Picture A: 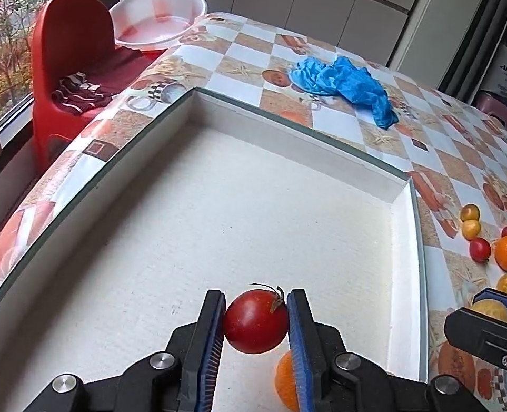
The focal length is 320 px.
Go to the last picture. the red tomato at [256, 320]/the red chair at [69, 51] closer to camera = The red tomato.
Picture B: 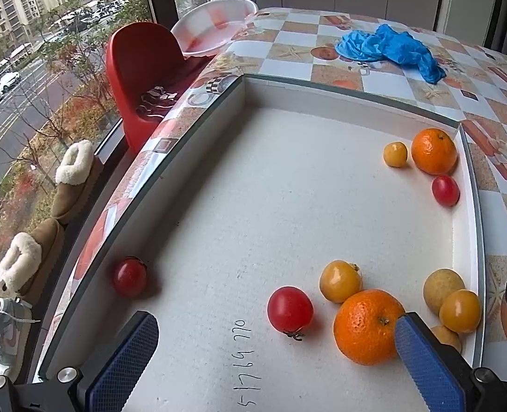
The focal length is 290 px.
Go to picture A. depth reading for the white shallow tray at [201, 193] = 232 mm.
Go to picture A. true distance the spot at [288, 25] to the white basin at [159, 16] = 667 mm.
